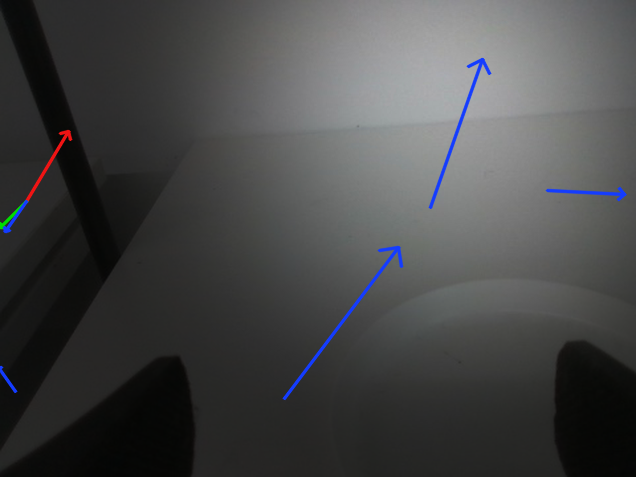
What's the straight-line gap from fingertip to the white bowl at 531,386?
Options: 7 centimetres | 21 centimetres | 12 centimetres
21 centimetres
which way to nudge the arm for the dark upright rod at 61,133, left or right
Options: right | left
left
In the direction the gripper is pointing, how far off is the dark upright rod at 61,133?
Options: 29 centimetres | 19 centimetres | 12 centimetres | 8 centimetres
29 centimetres
